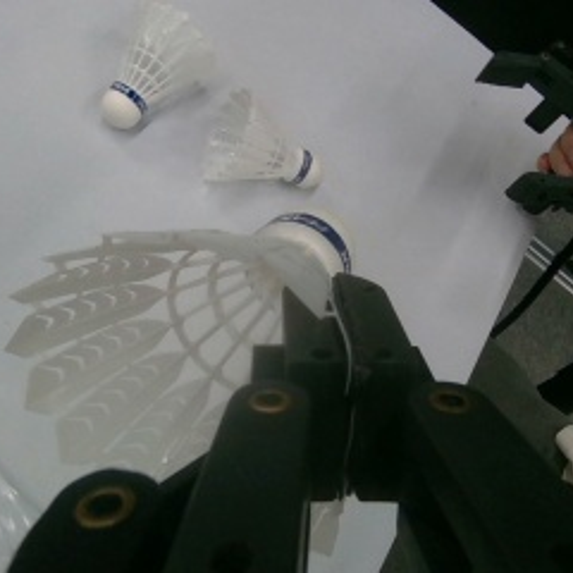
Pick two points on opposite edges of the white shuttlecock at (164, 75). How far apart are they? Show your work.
Actual span: about 4.8 cm
Edges: (124, 58), (192, 87)
Span in the image = sqrt((192 - 124)^2 + (87 - 58)^2) = 74 px
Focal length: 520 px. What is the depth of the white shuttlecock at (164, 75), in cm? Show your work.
Distance = focal length * actual span / span in the image = 520 * 4.8 / 74 = 33.7 cm
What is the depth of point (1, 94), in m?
0.32
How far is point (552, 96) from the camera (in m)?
0.38
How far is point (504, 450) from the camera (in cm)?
6.1
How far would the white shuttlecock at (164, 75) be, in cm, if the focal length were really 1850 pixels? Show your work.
Distance = focal length * actual span / span in the image = 1850 * 4.8 / 74 = 120.0 cm
